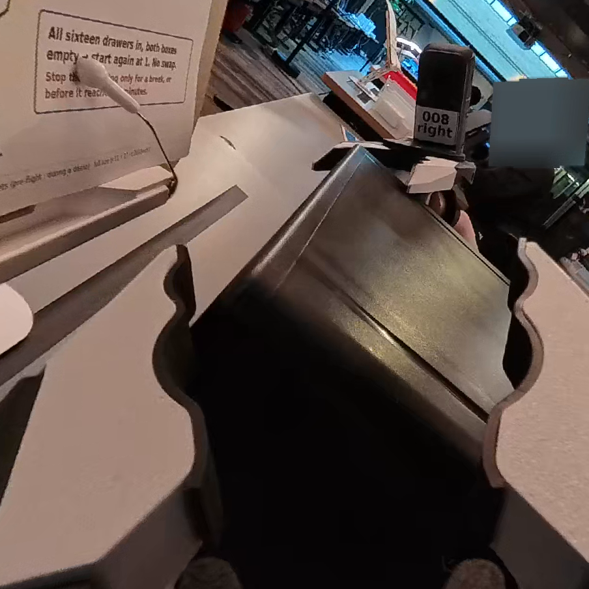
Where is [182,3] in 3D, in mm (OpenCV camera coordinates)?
(-53, -143, 265)

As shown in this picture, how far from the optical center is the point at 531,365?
0.087 meters

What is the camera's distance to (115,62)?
229 millimetres

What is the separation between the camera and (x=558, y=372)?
8.3 centimetres

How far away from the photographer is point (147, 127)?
0.275 meters

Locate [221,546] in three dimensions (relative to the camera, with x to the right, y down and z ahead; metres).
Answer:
(-0.018, 0.067, 0.144)

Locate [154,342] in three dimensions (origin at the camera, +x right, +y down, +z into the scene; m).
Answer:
(-0.025, 0.009, 0.100)

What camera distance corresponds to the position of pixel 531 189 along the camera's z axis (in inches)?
81.30

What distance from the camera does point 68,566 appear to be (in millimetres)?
65

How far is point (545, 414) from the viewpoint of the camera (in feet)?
0.250

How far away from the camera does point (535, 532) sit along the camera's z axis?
63 mm

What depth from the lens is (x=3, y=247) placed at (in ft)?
0.608

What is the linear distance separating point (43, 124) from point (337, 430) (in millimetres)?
153
